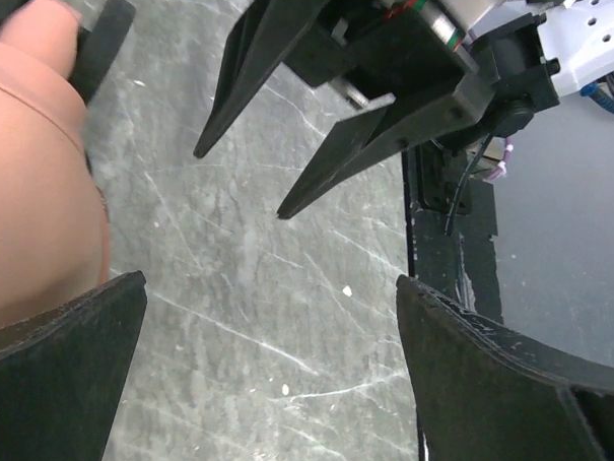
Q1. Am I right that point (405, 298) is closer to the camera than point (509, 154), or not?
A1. Yes.

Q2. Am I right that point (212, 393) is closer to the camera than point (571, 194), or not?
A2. Yes.

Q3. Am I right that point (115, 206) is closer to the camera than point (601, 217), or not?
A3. Yes.

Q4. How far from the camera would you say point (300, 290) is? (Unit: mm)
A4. 392 mm.

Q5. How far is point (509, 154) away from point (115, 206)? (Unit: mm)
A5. 473 mm.

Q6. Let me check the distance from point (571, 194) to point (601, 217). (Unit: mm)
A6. 61 mm.

